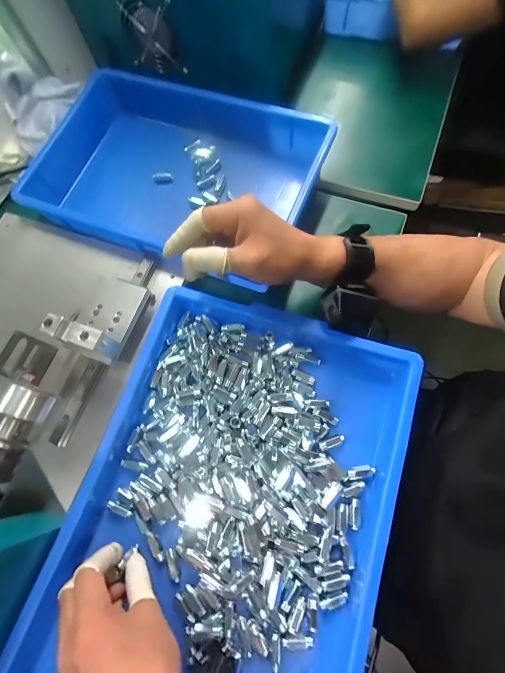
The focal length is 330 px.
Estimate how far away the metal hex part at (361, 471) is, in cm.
34.2
